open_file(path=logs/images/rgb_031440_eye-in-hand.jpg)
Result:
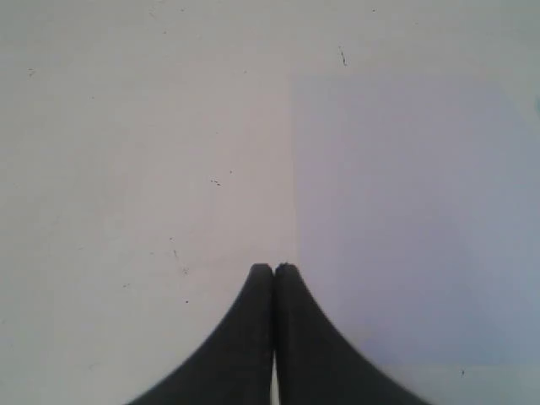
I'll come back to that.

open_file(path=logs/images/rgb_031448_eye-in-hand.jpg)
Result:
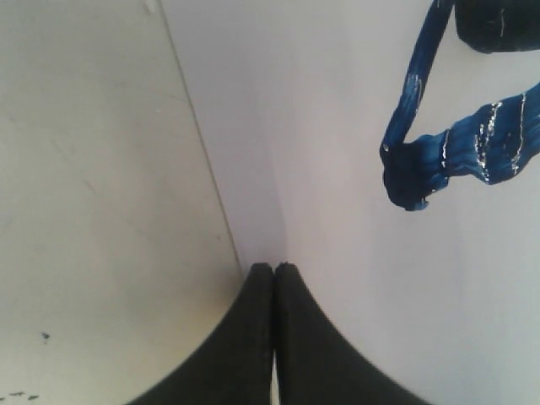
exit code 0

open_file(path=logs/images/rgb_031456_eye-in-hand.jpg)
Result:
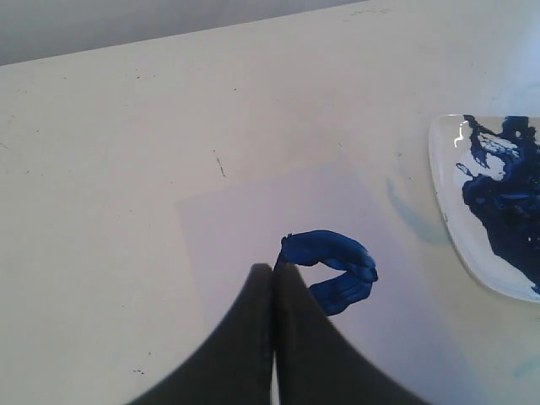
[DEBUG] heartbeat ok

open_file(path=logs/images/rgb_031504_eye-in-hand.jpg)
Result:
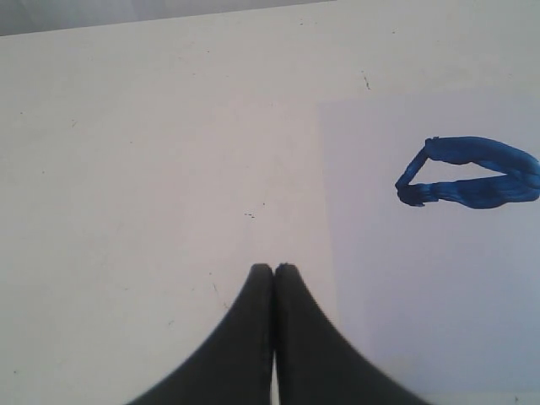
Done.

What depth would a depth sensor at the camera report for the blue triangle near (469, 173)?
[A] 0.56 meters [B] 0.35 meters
[B] 0.35 meters
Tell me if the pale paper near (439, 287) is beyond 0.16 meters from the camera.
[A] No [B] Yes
[B] Yes
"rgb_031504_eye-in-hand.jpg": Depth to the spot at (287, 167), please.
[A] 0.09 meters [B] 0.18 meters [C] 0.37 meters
[C] 0.37 meters
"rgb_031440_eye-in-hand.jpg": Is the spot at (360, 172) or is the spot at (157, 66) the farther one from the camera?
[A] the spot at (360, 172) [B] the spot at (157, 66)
[B] the spot at (157, 66)
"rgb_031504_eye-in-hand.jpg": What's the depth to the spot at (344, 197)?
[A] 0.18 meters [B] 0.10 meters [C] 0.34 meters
[C] 0.34 meters
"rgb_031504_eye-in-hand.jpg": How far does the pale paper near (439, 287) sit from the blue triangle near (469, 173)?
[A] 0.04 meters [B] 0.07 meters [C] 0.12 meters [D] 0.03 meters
[C] 0.12 meters
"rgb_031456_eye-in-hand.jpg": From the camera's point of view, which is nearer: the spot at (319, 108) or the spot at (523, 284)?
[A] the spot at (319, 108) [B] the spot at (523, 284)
[B] the spot at (523, 284)
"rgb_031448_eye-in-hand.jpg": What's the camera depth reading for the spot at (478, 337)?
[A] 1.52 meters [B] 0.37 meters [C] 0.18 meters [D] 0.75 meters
[C] 0.18 meters
